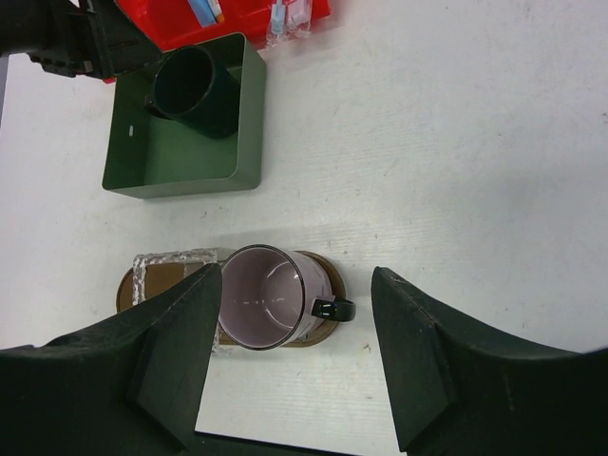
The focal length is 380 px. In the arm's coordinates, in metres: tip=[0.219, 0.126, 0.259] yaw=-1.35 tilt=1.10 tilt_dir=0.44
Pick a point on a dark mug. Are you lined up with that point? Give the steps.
Dark mug: pixel (195, 90)
Going straight down, the gripper lands at: (396, 288)
Gap right in the picture ≈ -0.241 m
Gap up in the picture ≈ 0.254 m
Picture right, in the arm's axes = (cos(yaw), sin(yaw)) = (cos(-1.35), sin(-1.35)) = (0.219, -0.976)
Picture up, in the arm's axes = (-sin(yaw), cos(yaw)) = (0.976, 0.219)
Move = gap right × picture right + gap up × picture up = -0.241 × (0.219, -0.976) + 0.254 × (0.976, 0.219) = (0.195, 0.291) m
New position = tip + move = (0.219, 0.126) + (0.195, 0.291) = (0.414, 0.417) m
Distance to move = √(0.195² + 0.291²) = 0.350 m
Lined up (within 0.02 m)? 0.350 ≥ 0.02, so no
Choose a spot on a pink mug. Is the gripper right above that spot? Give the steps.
Pink mug: pixel (277, 298)
Going straight down, the gripper lands at: (396, 288)
Gap right in the picture ≈ -0.121 m
Gap up in the picture ≈ -0.012 m
Picture right, in the arm's axes = (cos(yaw), sin(yaw)) = (cos(-1.35), sin(-1.35)) = (0.219, -0.976)
Picture up, in the arm's axes = (-sin(yaw), cos(yaw)) = (0.976, 0.219)
Move = gap right × picture right + gap up × picture up = -0.121 × (0.219, -0.976) + (-0.012) × (0.976, 0.219) = (-0.038, 0.115) m
New position = tip + move = (0.219, 0.126) + (-0.038, 0.115) = (0.181, 0.241) m
Distance to move = √((-0.038)² + 0.115²) = 0.121 m
Lined up (within 0.02 m)? 0.121 ≥ 0.02, so no
